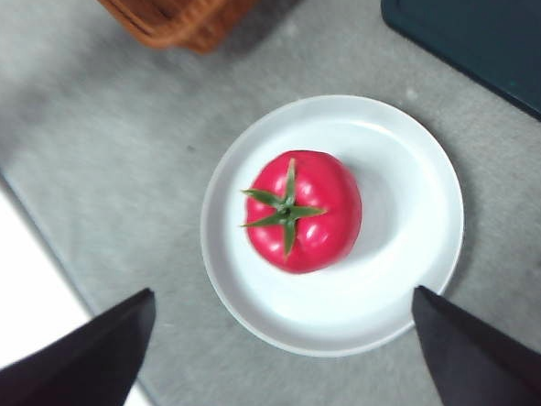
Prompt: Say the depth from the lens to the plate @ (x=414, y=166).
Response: About 0.288 m.

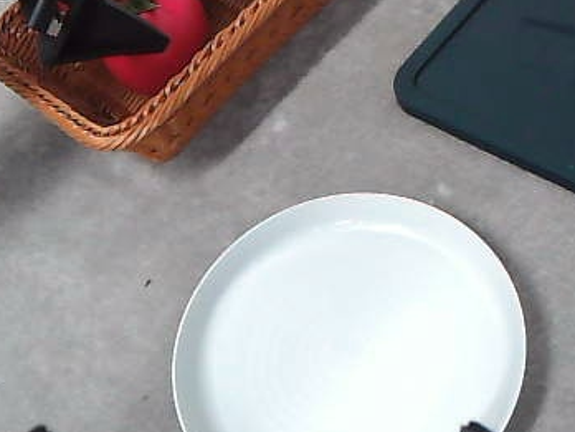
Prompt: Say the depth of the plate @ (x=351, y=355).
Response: About 0.392 m.

